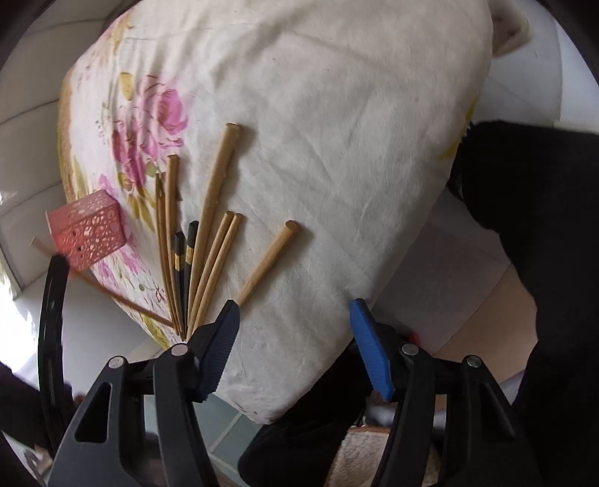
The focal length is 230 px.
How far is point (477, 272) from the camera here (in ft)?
1.17

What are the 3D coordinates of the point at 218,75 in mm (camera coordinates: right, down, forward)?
(-40, -90, 91)

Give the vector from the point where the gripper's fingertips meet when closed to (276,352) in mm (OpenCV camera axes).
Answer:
(-18, 52, 50)

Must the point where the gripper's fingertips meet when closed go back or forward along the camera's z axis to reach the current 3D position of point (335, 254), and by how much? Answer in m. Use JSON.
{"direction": "back", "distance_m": 0.019}

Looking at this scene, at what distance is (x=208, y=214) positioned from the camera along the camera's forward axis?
139 mm

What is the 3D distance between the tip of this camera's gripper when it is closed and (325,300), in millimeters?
17

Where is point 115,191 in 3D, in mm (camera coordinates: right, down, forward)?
(-219, -68, 212)

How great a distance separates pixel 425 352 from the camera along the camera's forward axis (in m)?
0.07

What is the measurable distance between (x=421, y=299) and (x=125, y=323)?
935mm

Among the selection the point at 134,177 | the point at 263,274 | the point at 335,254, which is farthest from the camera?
the point at 134,177

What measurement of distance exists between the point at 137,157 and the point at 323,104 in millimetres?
170

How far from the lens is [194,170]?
13.1 centimetres

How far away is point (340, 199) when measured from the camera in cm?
9.6

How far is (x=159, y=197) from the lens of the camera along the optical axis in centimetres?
16.0

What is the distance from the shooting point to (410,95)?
62 mm

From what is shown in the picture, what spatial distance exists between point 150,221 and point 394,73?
0.724ft

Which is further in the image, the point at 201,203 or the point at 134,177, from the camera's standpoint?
the point at 134,177

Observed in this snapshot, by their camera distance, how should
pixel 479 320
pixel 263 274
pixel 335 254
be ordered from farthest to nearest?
pixel 479 320 → pixel 263 274 → pixel 335 254

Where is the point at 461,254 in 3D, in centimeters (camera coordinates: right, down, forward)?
(32.0, 1.4, 36.4)

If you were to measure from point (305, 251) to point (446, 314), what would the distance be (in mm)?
484

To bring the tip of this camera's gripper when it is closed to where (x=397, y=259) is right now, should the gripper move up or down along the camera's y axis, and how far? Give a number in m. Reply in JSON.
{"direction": "up", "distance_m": 0.031}

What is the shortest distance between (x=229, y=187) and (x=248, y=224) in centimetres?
2.4

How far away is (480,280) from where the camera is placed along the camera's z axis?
35.9cm

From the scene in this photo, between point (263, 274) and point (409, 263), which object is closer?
point (263, 274)

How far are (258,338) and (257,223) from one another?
0.11 metres

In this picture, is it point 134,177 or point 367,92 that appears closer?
point 367,92

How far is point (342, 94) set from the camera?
73 mm
